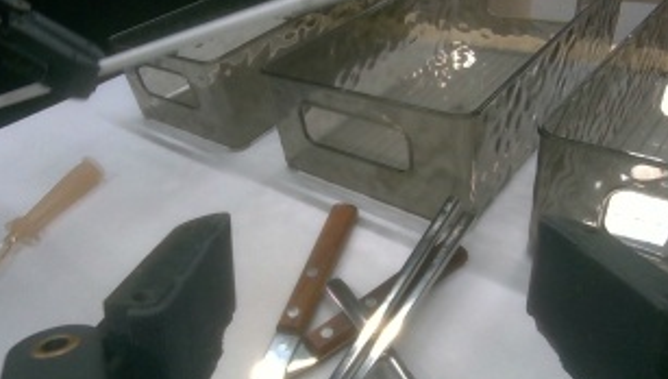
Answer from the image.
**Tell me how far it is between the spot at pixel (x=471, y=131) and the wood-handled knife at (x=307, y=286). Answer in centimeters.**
approximately 11.3 cm

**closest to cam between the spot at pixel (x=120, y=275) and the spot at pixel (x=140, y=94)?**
the spot at pixel (x=120, y=275)

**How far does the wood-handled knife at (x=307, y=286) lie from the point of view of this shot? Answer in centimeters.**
approximately 24.2 cm

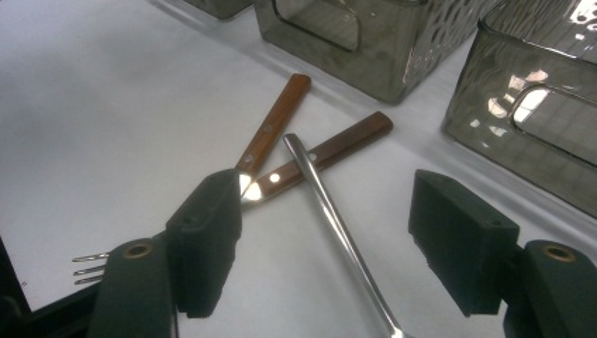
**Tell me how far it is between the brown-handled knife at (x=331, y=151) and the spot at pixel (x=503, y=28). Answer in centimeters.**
approximately 12.2 cm

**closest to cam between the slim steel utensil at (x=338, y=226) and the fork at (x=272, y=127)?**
the slim steel utensil

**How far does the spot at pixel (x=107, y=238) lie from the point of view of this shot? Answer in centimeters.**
approximately 18.5 cm

